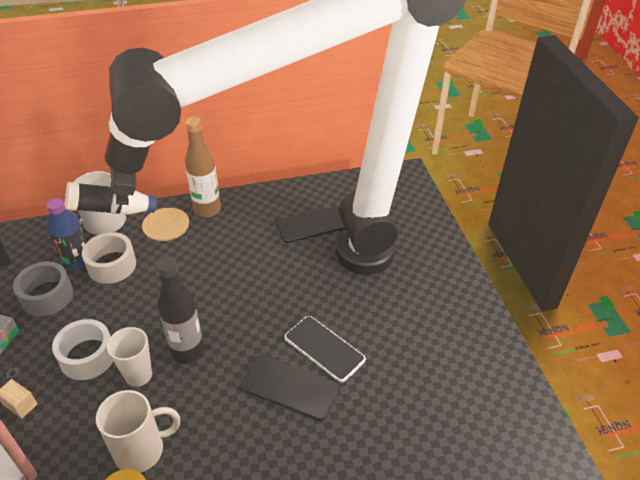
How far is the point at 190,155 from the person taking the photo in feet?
4.279

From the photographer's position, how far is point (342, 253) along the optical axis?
1.289m

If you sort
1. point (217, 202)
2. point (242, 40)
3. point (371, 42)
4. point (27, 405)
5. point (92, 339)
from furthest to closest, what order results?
point (371, 42) > point (217, 202) > point (92, 339) > point (27, 405) > point (242, 40)

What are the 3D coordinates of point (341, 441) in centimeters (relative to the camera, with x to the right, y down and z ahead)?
(3.5, 32.5, 104.3)

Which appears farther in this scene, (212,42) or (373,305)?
(373,305)

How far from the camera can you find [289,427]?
3.476 feet

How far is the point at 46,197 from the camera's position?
5.547 feet

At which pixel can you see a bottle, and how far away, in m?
(65, 234), 1.235 m

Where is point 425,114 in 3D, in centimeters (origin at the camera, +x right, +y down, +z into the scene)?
(53.1, -63.2, 325.3)

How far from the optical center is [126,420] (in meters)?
1.025

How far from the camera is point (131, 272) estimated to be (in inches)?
50.93

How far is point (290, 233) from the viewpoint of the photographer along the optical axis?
136.5cm

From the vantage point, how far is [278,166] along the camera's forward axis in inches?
71.10

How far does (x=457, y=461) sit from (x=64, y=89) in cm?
116.8

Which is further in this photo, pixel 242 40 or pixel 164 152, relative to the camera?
pixel 164 152

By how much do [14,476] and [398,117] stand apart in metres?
0.822

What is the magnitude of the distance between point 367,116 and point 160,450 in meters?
1.068

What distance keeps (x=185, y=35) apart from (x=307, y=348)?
30.92 inches
